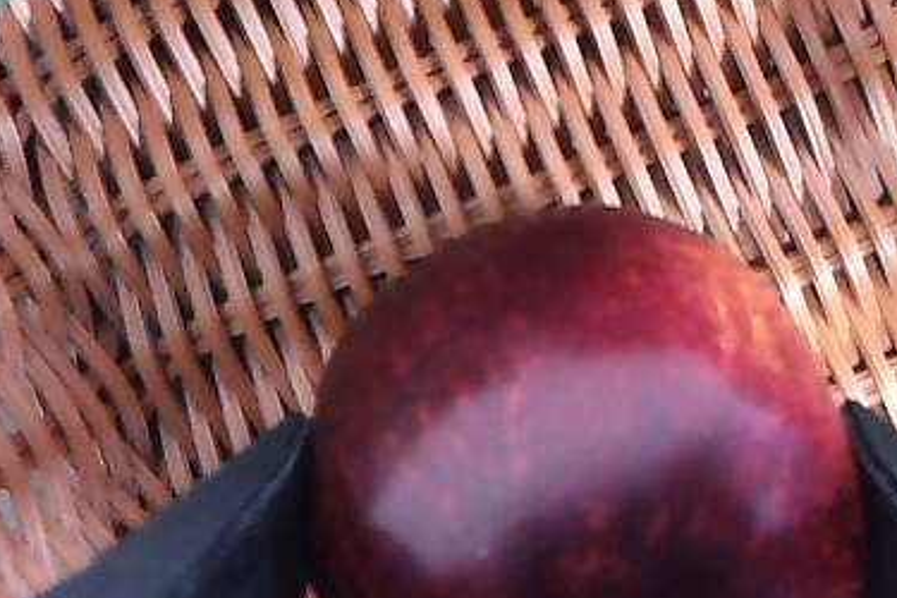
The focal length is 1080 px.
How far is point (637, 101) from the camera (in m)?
0.158
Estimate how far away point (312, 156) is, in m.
0.159
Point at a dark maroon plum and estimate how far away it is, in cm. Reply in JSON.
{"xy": [589, 522], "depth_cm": 9.2}
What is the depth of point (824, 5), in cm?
15.9
